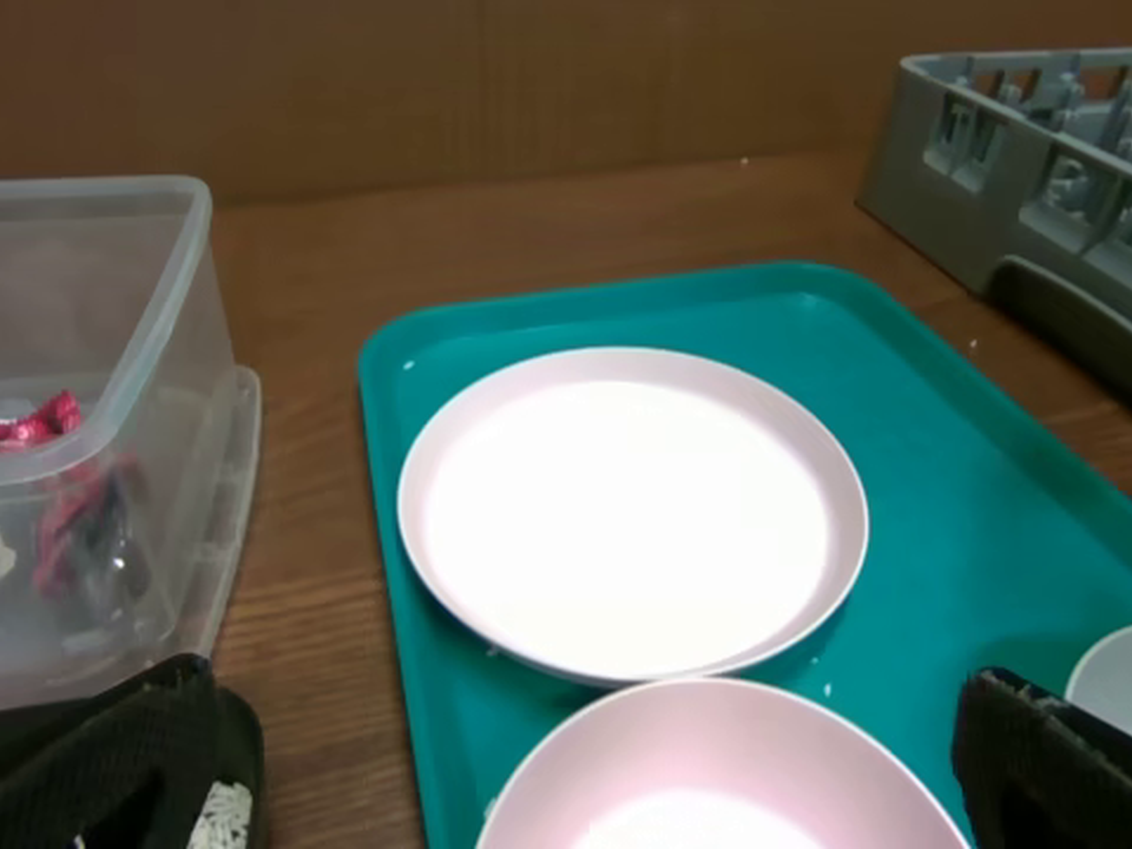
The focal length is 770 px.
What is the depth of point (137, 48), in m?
0.48
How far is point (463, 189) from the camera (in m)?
0.59
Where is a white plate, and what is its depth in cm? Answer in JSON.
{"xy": [633, 510], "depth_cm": 32.0}
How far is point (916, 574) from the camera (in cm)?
30.4
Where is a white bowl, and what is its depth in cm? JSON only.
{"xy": [701, 762], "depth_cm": 21.4}
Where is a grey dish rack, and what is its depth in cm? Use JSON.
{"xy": [1126, 225], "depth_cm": 39.8}
